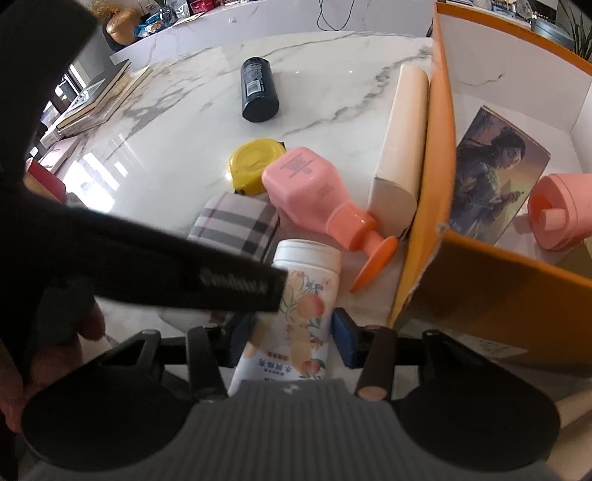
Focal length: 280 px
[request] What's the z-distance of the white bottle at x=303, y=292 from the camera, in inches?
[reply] 5.5
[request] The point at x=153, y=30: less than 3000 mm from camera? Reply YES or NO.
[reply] YES.
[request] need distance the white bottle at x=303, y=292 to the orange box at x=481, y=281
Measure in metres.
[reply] 0.090
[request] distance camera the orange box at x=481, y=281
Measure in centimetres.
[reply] 6.3
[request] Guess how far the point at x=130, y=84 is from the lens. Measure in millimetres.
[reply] 458
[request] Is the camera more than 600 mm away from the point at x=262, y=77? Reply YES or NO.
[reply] NO.
